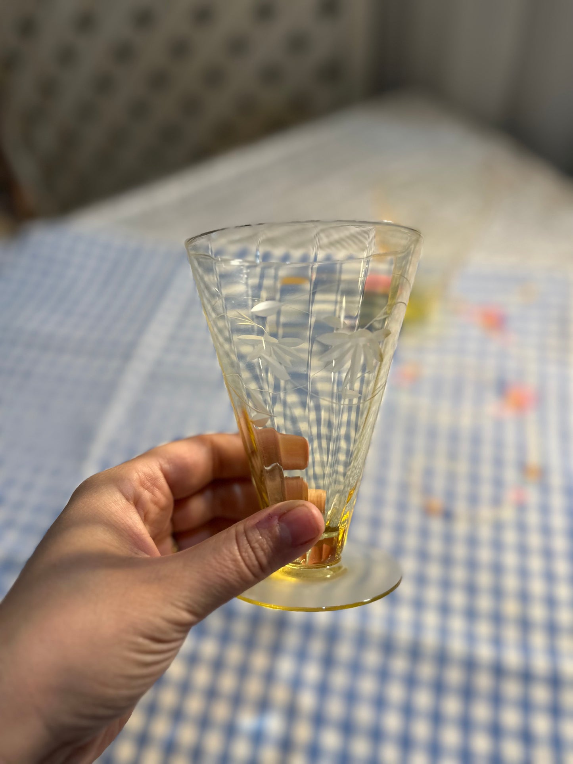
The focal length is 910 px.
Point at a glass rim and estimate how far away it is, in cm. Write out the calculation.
Position in the image: (331, 224)
Edges: (184, 242), (420, 233)
Size in the image = √((420 − 184)² + (242 − 233)²) = 236 px
Physical size ≈ 8.0 cm
Distance from the camera = focal length × physical size ÷ size in the image = 910 × 8.0 ÷ 236 = 30.8 cm
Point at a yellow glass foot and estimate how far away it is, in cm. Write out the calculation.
Position in the image: (331, 583)
Edges: (239, 598), (401, 569)
Size in the image = √((401 − 239)² + (598 − 569)²) = 165 px
Physical size ≈ 6.0 cm
Distance from the camera = focal length × physical size ÷ size in the image = 910 × 6.0 ÷ 165 = 33.1 cm
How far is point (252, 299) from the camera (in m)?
0.305
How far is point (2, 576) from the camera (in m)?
0.486
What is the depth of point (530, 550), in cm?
48.6
